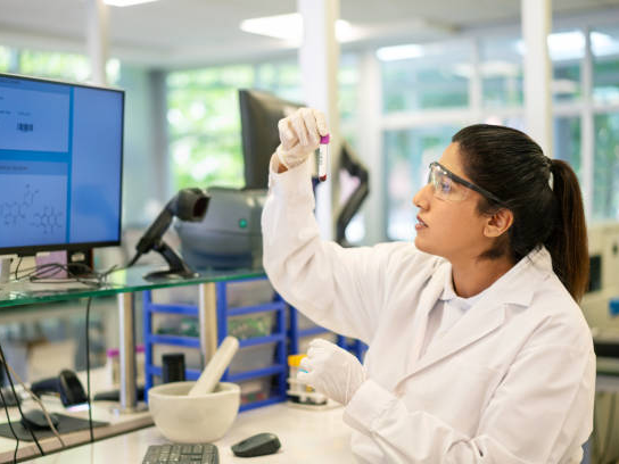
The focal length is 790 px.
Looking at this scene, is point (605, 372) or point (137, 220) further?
point (137, 220)

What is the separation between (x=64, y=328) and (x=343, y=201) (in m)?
5.16

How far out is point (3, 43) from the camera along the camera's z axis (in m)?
8.14

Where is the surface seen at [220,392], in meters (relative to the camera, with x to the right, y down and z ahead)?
(-0.20, 0.36, 1.74)

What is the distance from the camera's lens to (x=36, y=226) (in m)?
1.68

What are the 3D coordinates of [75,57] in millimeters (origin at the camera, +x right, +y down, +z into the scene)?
(-2698, -2015, 9098)

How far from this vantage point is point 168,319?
2.08m

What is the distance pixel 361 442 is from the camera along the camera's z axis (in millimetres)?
1562

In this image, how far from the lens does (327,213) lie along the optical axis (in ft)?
8.15

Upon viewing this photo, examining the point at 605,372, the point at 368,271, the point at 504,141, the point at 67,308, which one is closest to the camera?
the point at 504,141

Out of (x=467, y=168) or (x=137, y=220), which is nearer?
(x=467, y=168)

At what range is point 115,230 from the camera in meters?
1.86

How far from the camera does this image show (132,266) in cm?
214

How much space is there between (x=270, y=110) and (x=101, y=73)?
3.41ft

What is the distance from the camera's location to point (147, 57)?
951 centimetres

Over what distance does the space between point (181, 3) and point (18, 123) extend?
544 cm

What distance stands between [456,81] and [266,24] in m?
2.08

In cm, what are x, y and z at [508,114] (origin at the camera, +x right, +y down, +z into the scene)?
(200, -118, 794)

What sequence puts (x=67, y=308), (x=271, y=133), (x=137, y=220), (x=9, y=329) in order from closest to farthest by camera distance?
1. (x=271, y=133)
2. (x=67, y=308)
3. (x=9, y=329)
4. (x=137, y=220)

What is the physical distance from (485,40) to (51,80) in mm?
6994

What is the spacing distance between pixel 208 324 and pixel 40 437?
460 mm

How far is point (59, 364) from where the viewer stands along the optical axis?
4478 mm

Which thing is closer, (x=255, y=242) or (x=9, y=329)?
(x=255, y=242)
